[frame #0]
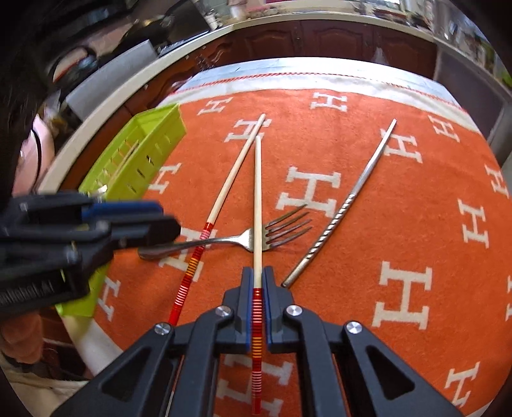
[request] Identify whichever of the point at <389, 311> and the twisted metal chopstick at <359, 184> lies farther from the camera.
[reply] the twisted metal chopstick at <359, 184>
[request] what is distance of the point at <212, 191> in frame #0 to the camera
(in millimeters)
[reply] 180 mm
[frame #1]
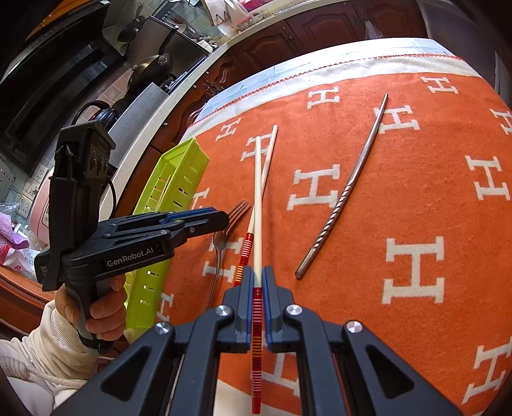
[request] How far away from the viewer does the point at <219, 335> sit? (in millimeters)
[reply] 69 mm
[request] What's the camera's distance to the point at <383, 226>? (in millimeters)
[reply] 120 mm
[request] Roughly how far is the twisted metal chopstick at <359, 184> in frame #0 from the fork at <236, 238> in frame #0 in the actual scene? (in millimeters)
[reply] 107 mm
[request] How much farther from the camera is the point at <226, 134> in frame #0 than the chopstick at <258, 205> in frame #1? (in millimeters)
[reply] 69 mm
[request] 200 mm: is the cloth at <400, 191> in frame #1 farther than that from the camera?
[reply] nope
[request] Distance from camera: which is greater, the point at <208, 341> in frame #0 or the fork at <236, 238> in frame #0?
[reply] the fork at <236, 238> in frame #0
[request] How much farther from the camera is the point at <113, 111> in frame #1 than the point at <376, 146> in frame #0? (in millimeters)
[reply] 331 mm
